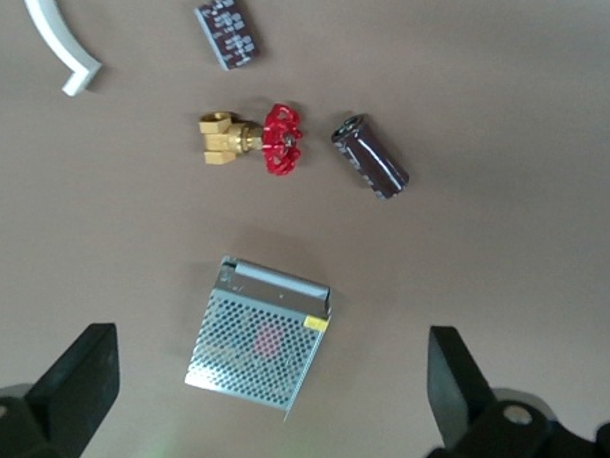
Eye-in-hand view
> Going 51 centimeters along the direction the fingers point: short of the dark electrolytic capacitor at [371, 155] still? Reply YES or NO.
NO.
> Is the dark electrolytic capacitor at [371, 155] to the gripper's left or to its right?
Right.
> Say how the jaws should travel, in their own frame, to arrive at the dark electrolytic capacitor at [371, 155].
5.7 centimeters to the right, 4.3 centimeters up, 22.2 centimeters forward.
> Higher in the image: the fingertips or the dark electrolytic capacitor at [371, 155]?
The dark electrolytic capacitor at [371, 155].
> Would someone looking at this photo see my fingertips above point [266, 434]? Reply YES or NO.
YES.
